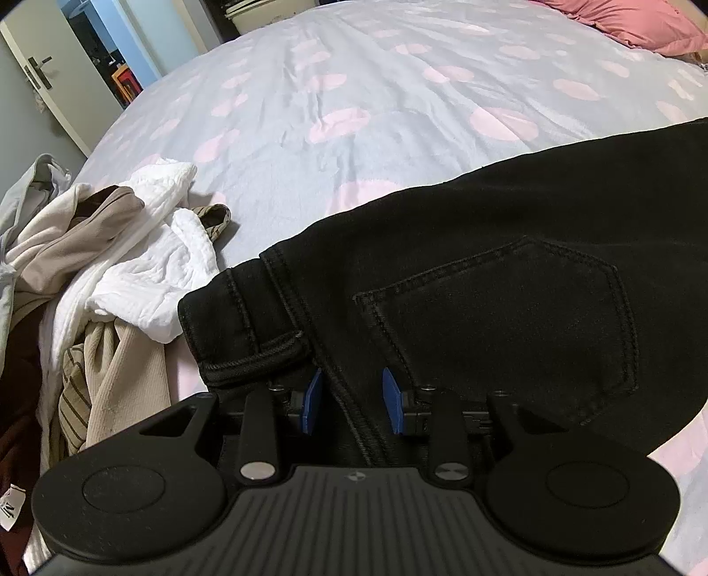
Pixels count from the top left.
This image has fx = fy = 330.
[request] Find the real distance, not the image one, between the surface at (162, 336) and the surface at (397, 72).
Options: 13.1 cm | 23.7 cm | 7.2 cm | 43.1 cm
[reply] 43.1 cm
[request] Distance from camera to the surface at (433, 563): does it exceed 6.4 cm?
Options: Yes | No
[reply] No
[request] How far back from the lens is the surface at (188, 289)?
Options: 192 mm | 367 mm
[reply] 192 mm
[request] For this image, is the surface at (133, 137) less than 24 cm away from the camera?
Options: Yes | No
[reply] No
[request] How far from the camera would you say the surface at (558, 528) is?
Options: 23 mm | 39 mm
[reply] 39 mm
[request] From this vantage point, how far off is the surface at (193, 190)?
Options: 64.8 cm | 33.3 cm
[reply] 33.3 cm
